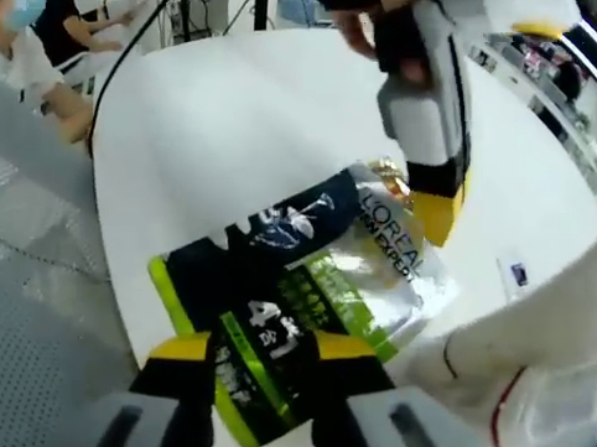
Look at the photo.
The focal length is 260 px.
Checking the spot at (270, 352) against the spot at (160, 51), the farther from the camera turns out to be the spot at (160, 51).
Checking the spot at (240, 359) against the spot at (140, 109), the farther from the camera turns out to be the spot at (140, 109).
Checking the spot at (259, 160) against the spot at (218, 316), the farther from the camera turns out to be the spot at (259, 160).
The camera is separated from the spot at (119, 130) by 18.9 centimetres.
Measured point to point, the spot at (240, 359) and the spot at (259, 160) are 13.8 centimetres apart.
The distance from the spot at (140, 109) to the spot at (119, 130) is 3.6 centimetres.
